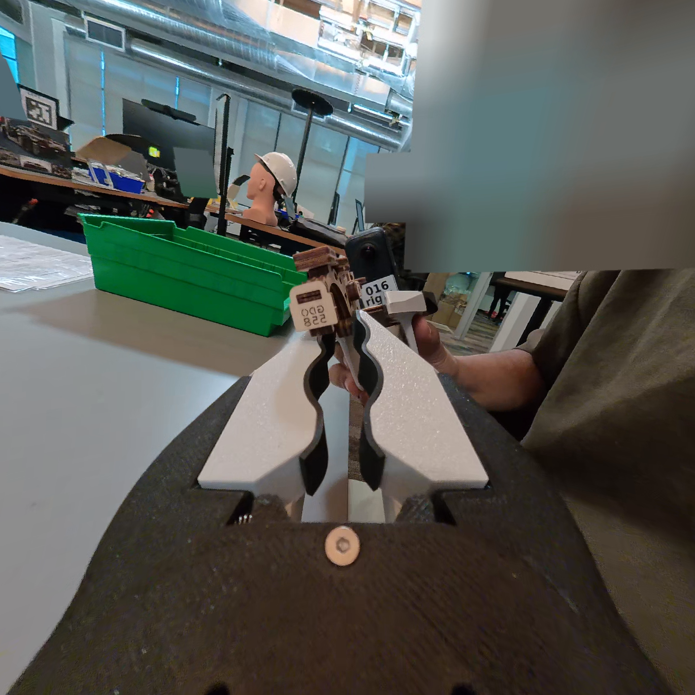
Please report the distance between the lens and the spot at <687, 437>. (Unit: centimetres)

Approx. 16.1 centimetres

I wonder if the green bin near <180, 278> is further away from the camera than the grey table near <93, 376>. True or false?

True

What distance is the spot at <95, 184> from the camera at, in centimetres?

Approx. 204.6 centimetres

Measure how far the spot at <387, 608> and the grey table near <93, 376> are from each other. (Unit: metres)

Approx. 0.323 metres

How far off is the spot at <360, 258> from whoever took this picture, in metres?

Approx. 0.298 metres

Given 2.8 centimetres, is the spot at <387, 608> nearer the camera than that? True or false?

False

